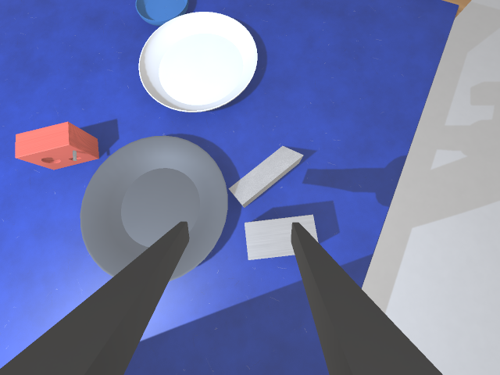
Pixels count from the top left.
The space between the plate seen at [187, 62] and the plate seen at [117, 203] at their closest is 5 cm.
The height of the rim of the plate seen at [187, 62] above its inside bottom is 2 cm.
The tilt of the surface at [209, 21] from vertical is 52 deg.
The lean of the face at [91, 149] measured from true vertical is 0 deg.
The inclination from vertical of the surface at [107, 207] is 64 deg.
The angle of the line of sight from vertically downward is 13 deg.
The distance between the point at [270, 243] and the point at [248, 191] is 8 cm.
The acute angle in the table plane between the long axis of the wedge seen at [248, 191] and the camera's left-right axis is 39 deg.
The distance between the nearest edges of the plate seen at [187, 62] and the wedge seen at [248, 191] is 11 cm.
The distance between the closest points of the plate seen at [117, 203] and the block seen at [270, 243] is 3 cm.
